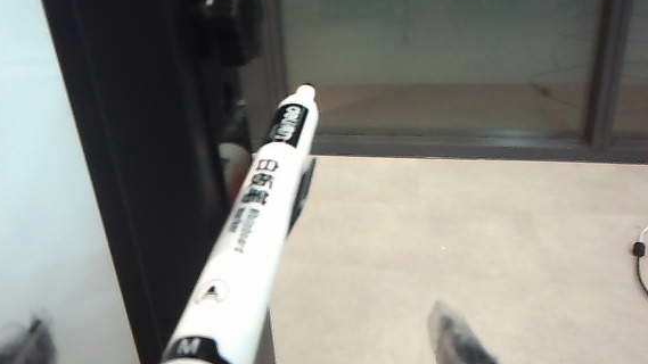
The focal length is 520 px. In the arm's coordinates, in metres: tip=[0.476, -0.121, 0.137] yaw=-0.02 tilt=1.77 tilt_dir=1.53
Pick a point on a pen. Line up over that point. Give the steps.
Pen: at (251, 258)
Going straight down, the gripper lands at: (243, 338)
Offset right in the picture ≈ 0.001 m
Offset up in the picture ≈ 0.019 m
Picture right, in the arm's axes = (cos(yaw), sin(yaw)) = (cos(-0.02), sin(-0.02)) = (1.000, -0.020)
Picture up, in the arm's axes = (-sin(yaw), cos(yaw)) = (0.020, 1.000)
Move = offset right * picture right + offset up * picture up = 0.001 * (1.000, -0.020) + 0.019 * (0.020, 1.000) = (0.001, 0.019) m
New position = tip + move = (0.476, -0.121) + (0.001, 0.019) = (0.477, -0.102) m
Length of the move = sqrt(0.001^2 + 0.019^2) = 0.019 m
Already lined up (within 0.02 m)? 0.019 < 0.02, so yes
